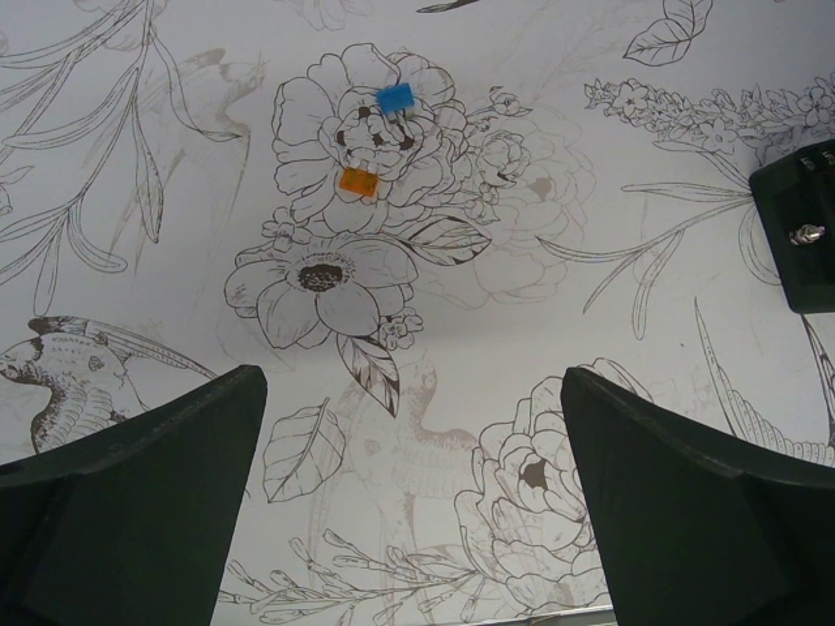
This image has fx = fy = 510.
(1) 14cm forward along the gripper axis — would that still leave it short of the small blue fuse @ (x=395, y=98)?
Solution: Yes.
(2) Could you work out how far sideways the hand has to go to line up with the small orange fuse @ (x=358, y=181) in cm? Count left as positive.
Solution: +2.6
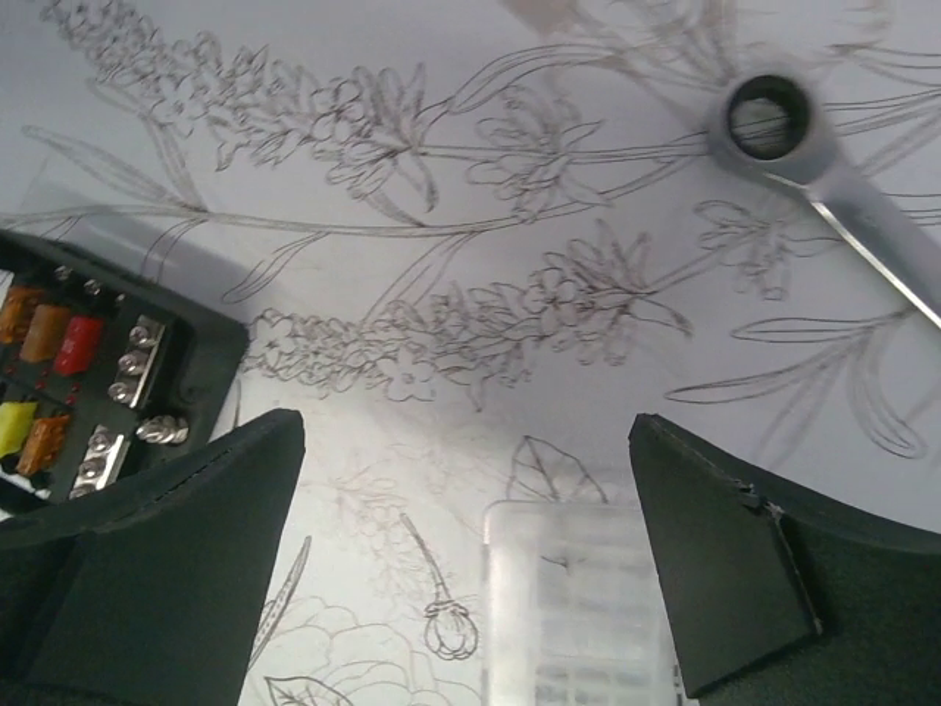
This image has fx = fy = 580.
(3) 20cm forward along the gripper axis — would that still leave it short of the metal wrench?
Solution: No.
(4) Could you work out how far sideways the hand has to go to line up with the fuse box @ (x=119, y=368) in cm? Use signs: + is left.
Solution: +11.1
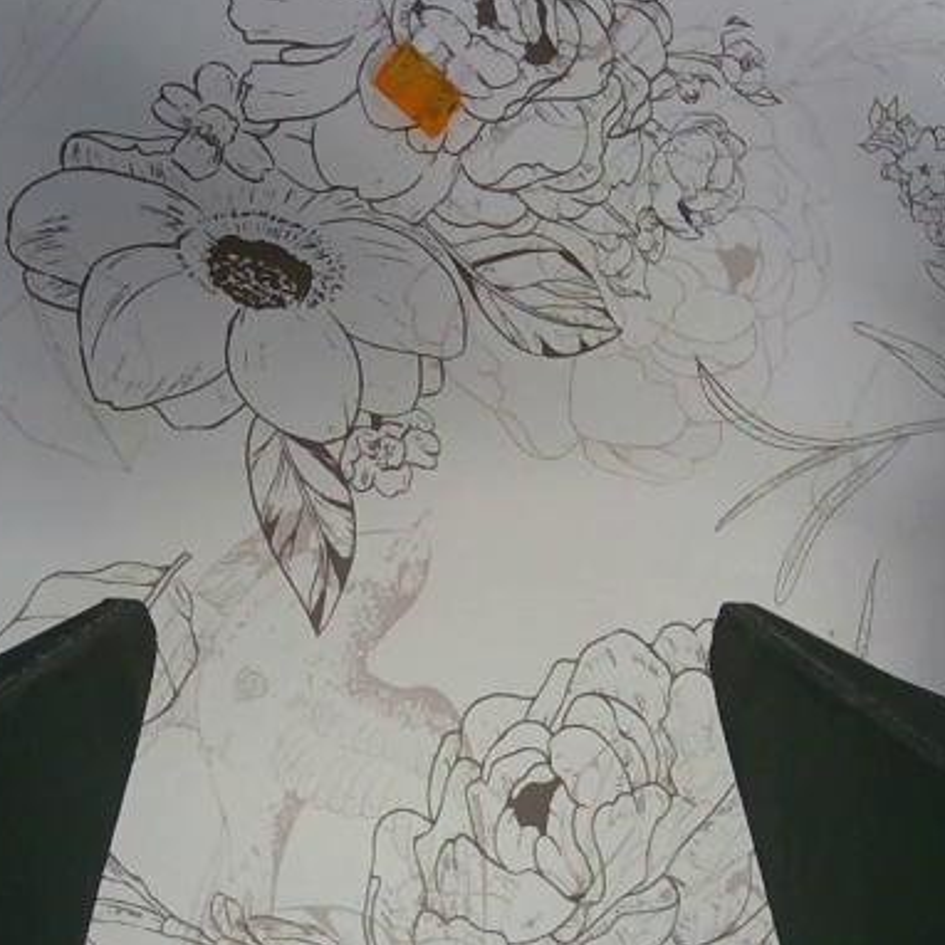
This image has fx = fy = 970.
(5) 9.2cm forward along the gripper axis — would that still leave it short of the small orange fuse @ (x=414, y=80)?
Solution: Yes.
